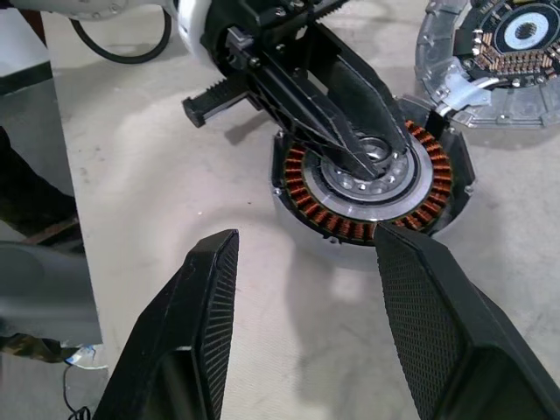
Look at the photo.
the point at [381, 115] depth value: 15.7cm
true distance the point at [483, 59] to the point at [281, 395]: 17.6cm
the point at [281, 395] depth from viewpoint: 14.0cm
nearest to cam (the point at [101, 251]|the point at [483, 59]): The point at [483, 59]
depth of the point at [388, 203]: 15.1cm
